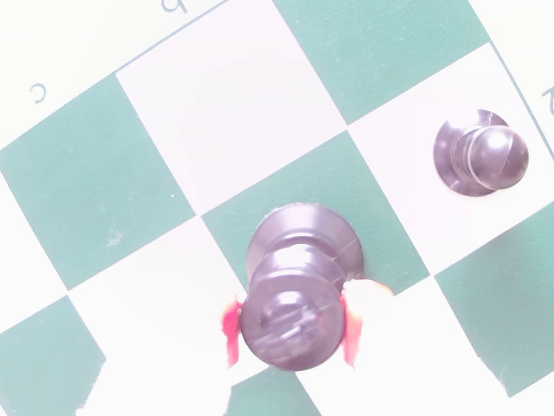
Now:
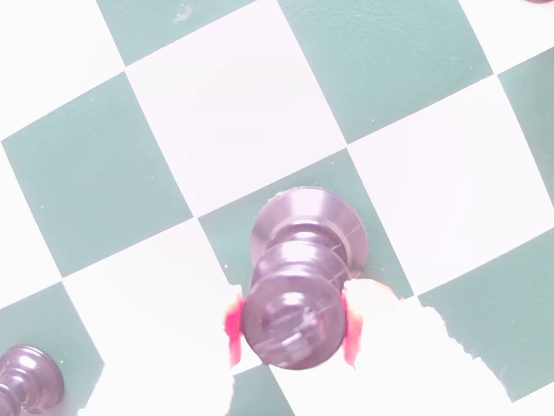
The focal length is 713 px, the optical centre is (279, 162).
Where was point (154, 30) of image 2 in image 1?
[89, 255]
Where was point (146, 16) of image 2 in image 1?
[80, 241]
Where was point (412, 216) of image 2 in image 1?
[355, 413]
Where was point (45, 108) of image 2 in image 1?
[1, 325]
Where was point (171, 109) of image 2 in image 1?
[116, 330]
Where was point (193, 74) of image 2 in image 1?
[132, 297]
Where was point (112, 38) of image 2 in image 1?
[51, 262]
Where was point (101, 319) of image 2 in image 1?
out of view
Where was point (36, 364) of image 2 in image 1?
out of view
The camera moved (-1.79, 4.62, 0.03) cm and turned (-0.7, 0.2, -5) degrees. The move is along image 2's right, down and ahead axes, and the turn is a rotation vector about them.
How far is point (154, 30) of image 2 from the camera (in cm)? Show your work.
In image 1: (89, 255)
Lens distortion: too large to triangulate
Depth by eye ≈ 15.9 cm
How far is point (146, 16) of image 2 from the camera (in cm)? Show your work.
In image 1: (80, 241)
Lens distortion: too large to triangulate
Depth by eye ≈ 15.9 cm
